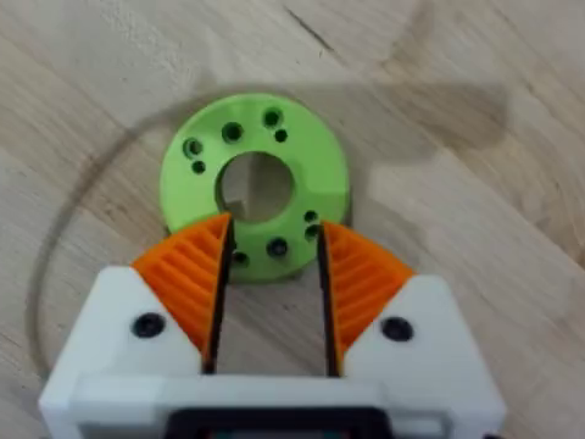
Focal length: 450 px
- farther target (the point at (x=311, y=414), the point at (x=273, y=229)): point at (x=273, y=229)
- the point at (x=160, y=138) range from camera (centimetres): 21.2
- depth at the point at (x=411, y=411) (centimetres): 11.4
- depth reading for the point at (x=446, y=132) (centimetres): 22.6
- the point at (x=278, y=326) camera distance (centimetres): 23.8
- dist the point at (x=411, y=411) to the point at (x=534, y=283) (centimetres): 16.7
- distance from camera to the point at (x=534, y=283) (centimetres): 24.8
